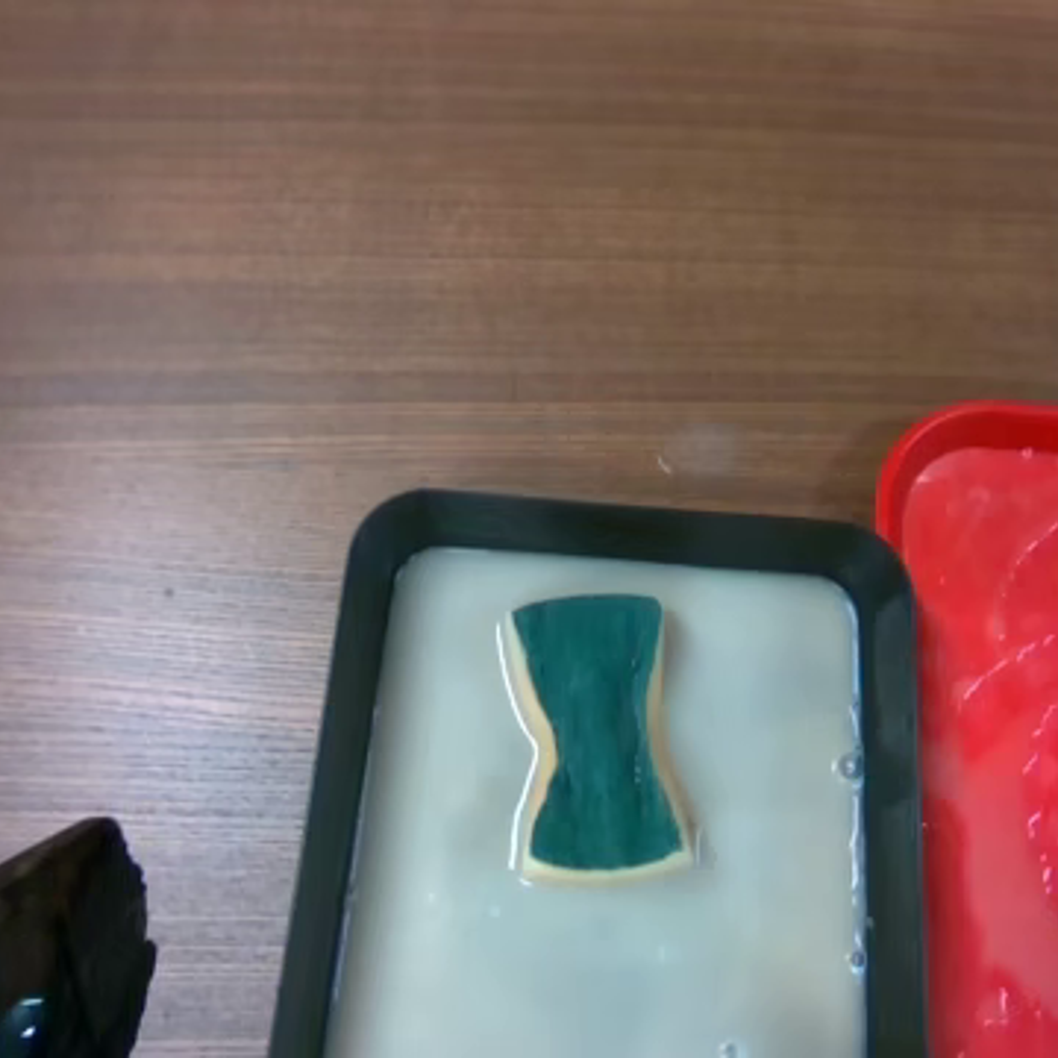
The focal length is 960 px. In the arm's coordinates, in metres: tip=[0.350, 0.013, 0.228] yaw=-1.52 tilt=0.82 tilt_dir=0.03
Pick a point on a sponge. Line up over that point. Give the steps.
Sponge: pixel (601, 833)
Where the gripper would land: (596, 886)
Offset right in the image ≈ 0.001 m
Offset up in the image ≈ 0.015 m
Image right, in the arm's axes = (cos(yaw), sin(yaw)) = (cos(-1.52), sin(-1.52)) = (0.051, -0.999)
Image up, in the arm's axes = (-sin(yaw), cos(yaw)) = (0.999, 0.051)
Move = offset right · image right + offset up · image up = 0.001 · (0.051, -0.999) + 0.015 · (0.999, 0.051) = (0.015, 0.000) m
Target = tip + move = (0.350, 0.013) + (0.015, 0.000) = (0.365, 0.013) m
Distance to move = √(0.015² + 0.000²) = 0.015 m
Already lined up (within 0.02 m)? 0.015 < 0.02, so yes
